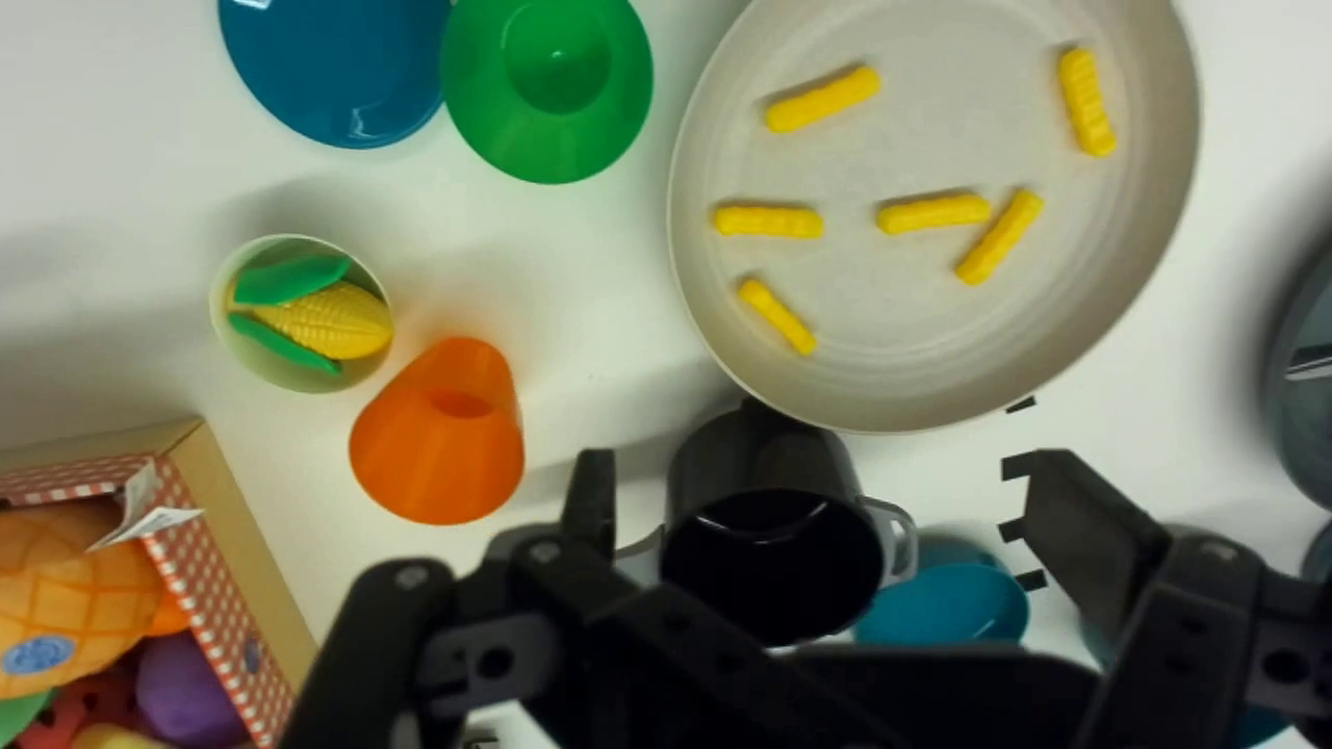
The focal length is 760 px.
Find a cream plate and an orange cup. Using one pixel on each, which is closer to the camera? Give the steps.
Cream plate: pixel (915, 332), depth: about 41.3 cm
Orange cup: pixel (436, 448), depth: about 34.0 cm
Comparison: 34.0 < 41.3
Closer: orange cup
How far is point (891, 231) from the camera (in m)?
0.376
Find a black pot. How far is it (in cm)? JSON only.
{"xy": [770, 457], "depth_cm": 38.0}
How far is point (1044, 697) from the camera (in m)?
0.088
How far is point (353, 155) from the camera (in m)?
0.356
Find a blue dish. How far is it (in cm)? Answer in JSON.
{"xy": [343, 74], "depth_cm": 33.6}
